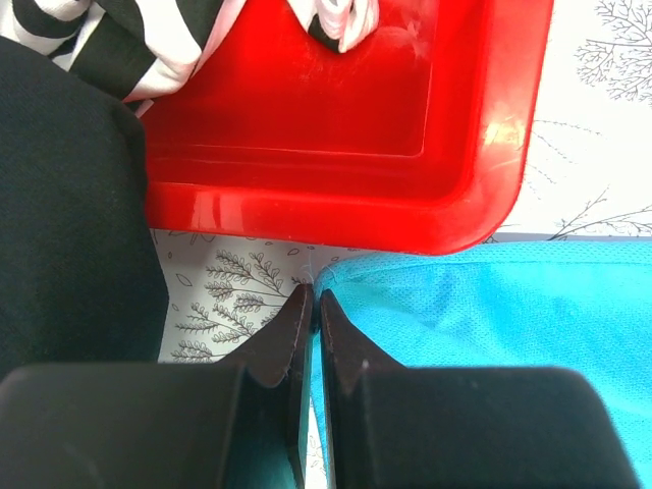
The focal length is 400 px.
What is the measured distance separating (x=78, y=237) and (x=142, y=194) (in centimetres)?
2.2

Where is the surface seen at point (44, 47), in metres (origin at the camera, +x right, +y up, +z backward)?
(-0.101, 0.074, -0.145)

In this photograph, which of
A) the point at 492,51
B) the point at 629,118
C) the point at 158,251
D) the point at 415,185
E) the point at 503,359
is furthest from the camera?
the point at 158,251

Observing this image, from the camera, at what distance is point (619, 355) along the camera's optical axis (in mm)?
166

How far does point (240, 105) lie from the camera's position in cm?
17.4

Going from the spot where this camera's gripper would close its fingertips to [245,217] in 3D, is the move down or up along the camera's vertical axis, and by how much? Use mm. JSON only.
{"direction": "up", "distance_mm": 26}

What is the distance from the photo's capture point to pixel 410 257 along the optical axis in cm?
17.0

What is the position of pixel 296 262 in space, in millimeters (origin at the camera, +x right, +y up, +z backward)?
(-10, -7, -194)

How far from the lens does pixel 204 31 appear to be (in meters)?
0.132

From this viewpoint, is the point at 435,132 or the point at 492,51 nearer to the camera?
the point at 492,51

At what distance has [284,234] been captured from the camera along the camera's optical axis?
108 millimetres

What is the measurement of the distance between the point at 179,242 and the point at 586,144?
0.614 ft

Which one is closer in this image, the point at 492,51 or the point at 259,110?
the point at 492,51

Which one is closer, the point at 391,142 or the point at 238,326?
the point at 391,142

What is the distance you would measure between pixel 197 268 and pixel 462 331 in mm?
132

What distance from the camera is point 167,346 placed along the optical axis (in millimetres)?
225

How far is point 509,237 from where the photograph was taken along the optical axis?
171 millimetres

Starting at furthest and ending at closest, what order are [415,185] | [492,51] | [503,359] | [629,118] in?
1. [503,359]
2. [629,118]
3. [415,185]
4. [492,51]

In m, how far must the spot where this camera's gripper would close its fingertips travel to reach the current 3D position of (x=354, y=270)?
0.028

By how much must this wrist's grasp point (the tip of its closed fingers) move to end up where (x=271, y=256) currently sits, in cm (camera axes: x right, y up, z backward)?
(-2.1, 1.4, -4.7)

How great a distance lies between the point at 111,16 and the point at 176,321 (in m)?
0.149

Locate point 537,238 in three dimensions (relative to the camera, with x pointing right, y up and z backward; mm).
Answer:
(93, 4, -169)

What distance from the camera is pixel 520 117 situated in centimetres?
8.8

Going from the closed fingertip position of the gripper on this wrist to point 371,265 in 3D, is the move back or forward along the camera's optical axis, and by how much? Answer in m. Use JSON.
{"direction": "forward", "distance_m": 0.021}

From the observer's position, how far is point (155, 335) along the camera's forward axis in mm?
128

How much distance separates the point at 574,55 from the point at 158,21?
14.8cm
